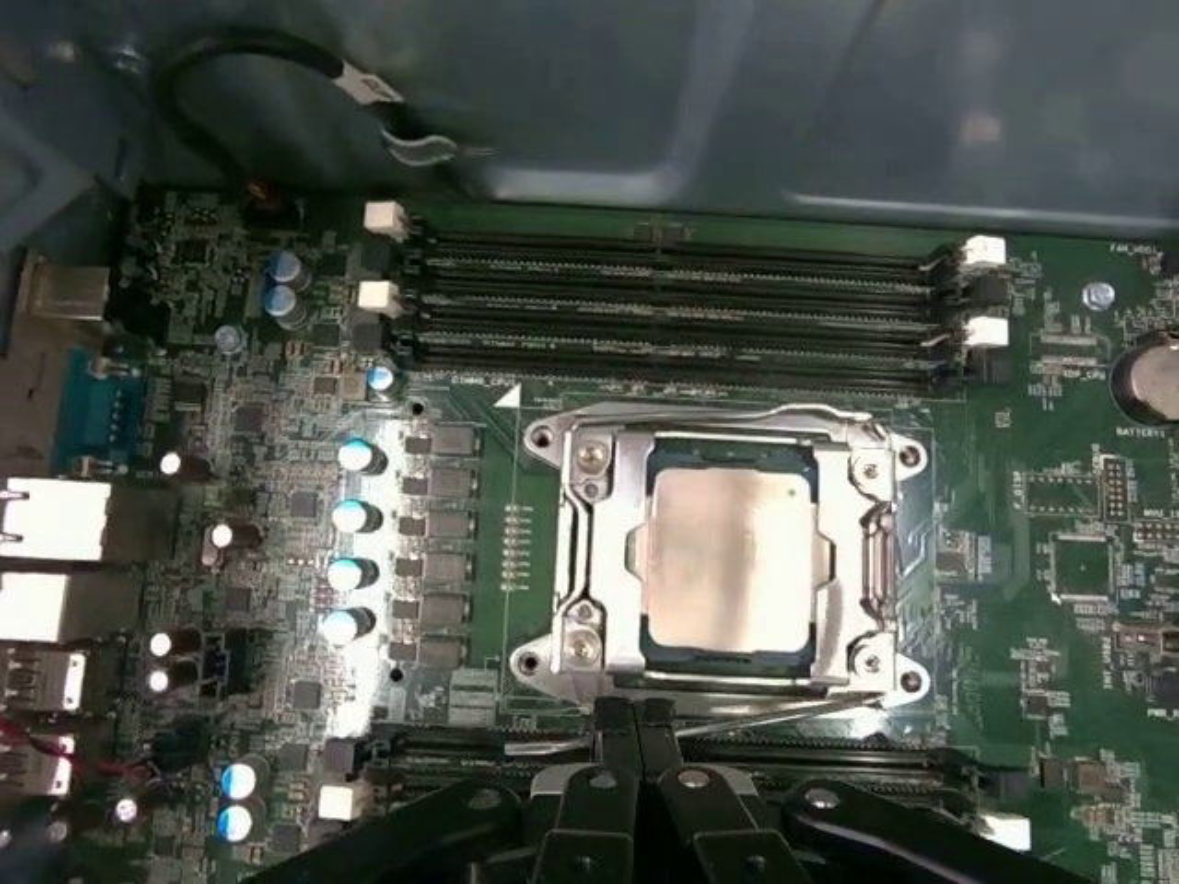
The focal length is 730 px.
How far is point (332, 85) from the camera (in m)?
0.152
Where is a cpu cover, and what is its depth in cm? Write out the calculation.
Location: (586, 555)
Endpoints: (557, 560), (892, 566)
Apparent size = √((892 − 557)² + (566 − 560)²) = 335 px
Real size ≈ 8.2 cm
Depth = focal length × real size / apparent size = 730 × 8.2 / 335 = 17.9 cm
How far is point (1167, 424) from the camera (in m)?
0.188
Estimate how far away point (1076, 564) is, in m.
0.185
